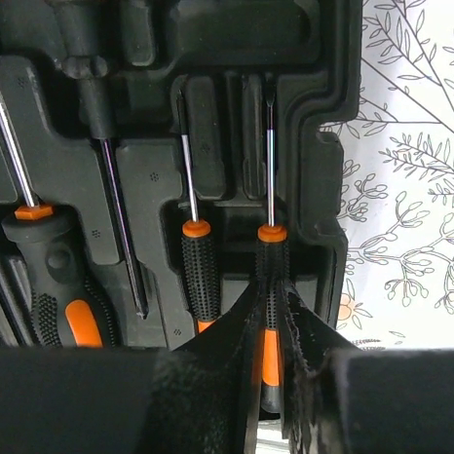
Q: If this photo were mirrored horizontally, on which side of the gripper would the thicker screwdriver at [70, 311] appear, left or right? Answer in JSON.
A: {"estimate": "right"}
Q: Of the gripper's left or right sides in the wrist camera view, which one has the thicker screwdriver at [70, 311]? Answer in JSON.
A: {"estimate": "left"}
